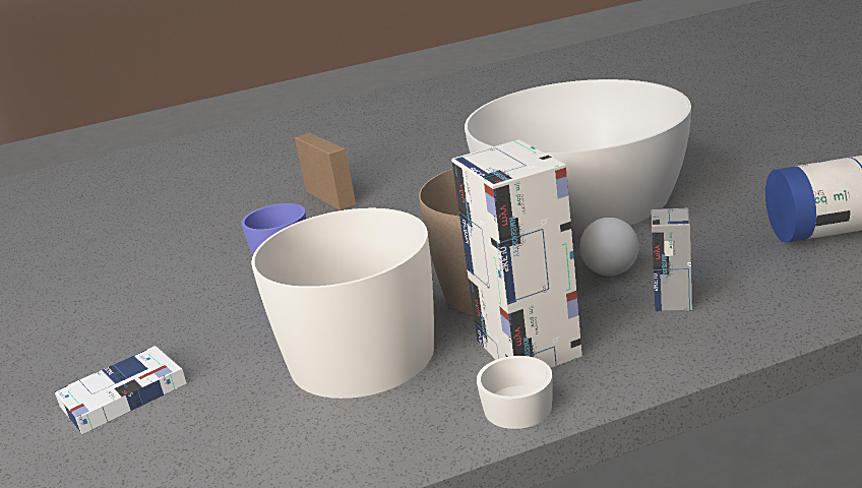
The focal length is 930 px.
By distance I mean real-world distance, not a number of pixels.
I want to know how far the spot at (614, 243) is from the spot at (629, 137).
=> 0.232 m.
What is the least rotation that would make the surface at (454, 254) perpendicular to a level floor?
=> 3 deg.
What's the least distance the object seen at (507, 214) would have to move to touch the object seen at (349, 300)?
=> 0.022 m.
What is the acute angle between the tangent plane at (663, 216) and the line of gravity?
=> 90 deg.
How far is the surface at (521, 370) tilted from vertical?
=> 5 deg.
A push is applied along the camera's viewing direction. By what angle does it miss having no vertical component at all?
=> 25 deg.
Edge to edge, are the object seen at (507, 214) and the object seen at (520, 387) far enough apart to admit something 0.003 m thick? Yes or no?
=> Yes.
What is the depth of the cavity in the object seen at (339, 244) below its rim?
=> 0.080 m.
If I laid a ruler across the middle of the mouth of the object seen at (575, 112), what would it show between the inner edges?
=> 0.184 m.
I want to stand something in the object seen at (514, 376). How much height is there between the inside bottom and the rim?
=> 0.019 m.
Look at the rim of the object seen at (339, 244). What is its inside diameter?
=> 0.110 m.
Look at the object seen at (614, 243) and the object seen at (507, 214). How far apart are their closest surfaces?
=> 0.060 m.
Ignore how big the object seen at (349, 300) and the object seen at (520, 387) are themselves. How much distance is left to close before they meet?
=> 0.053 m.
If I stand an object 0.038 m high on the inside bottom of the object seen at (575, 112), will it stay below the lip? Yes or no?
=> Yes.
